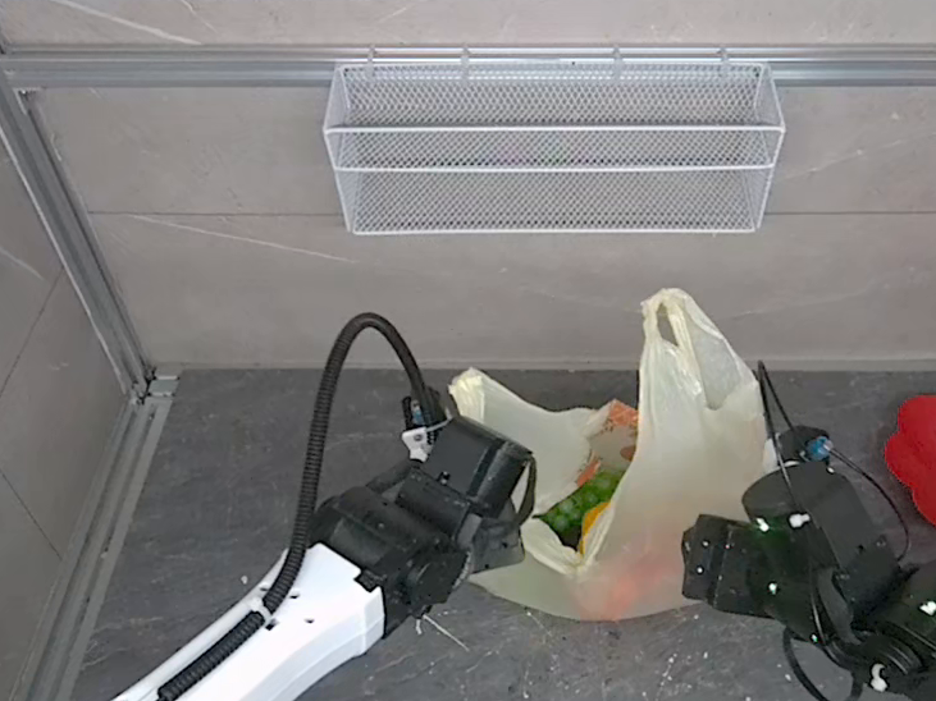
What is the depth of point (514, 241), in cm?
112.5
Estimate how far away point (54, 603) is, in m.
1.066
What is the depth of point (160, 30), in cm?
92.3
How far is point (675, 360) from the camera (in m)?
0.785
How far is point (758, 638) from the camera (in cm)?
98.3
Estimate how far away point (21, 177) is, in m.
1.000
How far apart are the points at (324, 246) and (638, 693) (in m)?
0.633
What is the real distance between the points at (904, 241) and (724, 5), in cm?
38.1
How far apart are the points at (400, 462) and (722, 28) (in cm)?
59.5
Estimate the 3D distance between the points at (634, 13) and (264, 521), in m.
0.674
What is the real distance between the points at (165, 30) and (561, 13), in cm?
39.3
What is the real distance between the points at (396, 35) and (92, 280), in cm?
48.7
